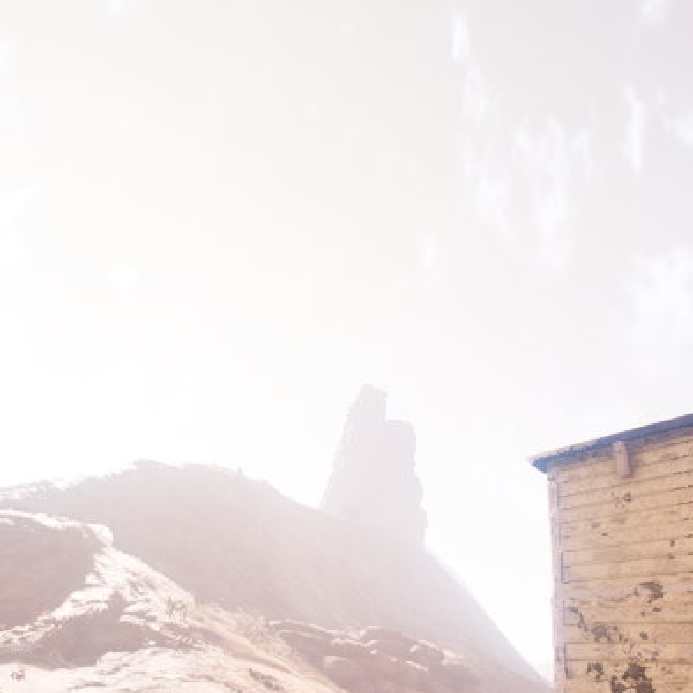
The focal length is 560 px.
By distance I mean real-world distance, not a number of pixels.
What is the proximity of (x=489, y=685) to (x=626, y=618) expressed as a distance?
160ft

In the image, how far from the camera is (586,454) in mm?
8661

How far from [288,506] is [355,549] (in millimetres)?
10257

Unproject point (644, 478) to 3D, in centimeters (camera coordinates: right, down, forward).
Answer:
(413, 187, 779)

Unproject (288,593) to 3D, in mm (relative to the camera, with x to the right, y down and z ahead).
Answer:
(-4600, 19724, 44140)

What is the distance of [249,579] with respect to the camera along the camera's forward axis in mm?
39679

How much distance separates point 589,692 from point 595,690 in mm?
75

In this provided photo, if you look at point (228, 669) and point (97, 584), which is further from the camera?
point (97, 584)

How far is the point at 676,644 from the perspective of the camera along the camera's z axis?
21.3ft

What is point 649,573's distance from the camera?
709 cm

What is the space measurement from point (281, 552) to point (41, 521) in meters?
24.1

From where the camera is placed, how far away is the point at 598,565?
766 cm

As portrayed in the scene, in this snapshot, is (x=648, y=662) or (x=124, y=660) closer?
(x=648, y=662)

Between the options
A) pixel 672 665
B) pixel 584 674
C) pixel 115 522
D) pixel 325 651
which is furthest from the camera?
pixel 115 522

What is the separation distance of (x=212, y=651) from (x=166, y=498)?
77.8 feet

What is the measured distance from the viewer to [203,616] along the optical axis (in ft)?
87.4

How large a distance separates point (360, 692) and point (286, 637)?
17.6 feet

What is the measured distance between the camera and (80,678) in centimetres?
1887

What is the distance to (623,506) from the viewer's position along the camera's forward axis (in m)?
7.81

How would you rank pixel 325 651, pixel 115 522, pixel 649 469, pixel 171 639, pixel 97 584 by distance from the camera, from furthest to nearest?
pixel 115 522 > pixel 325 651 > pixel 97 584 > pixel 171 639 > pixel 649 469

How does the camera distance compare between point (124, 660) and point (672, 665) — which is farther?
point (124, 660)

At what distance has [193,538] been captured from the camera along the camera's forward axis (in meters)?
40.2

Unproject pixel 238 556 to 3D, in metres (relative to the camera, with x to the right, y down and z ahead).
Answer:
(-8.05, 15.89, 41.82)
